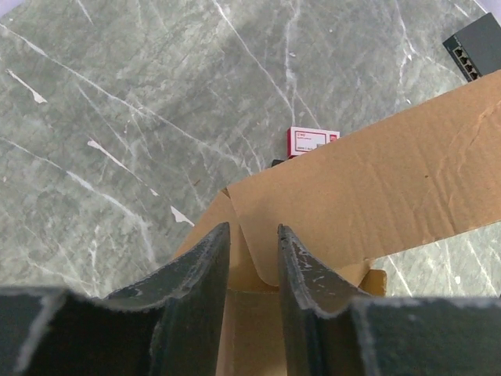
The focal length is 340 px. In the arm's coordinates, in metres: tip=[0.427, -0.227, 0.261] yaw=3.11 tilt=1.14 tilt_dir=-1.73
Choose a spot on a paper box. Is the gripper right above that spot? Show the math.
Paper box: at (486, 154)
Going straight down, the gripper lands at: (248, 232)
Error right in the picture: about 0.079 m
Error up in the picture: about 0.027 m
Picture right, in the arm's axes = (cos(yaw), sin(yaw)) = (cos(3.11), sin(3.11)) = (-1.000, 0.032)
Picture up, in the arm's axes = (-sin(yaw), cos(yaw)) = (-0.032, -1.000)
Move = error right * picture right + error up * picture up = 0.079 * (-1.000, 0.032) + 0.027 * (-0.032, -1.000) = (-0.080, -0.024) m
Target = tip + move = (0.427, -0.227) + (-0.080, -0.024) = (0.347, -0.251) m
Distance to move = sqrt((-0.080)^2 + (-0.024)^2) = 0.084 m
Lined up (within 0.02 m)? 0.084 >= 0.02, so no
